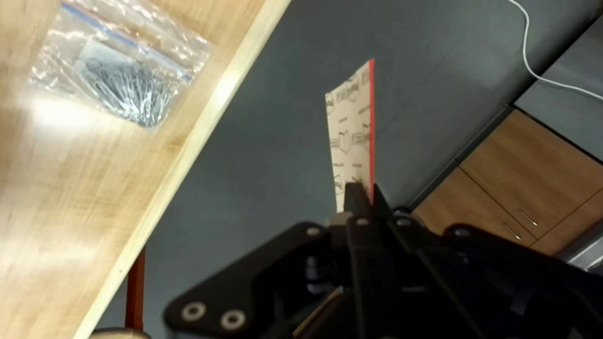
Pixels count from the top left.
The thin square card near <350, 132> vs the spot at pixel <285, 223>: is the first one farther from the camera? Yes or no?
No

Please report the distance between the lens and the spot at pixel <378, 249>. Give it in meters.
Approx. 0.10 m

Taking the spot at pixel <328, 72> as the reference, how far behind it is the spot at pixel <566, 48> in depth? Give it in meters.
Approx. 0.50 m

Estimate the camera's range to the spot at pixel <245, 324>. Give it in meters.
Approx. 0.08 m

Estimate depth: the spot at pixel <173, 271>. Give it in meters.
Approx. 2.03 m

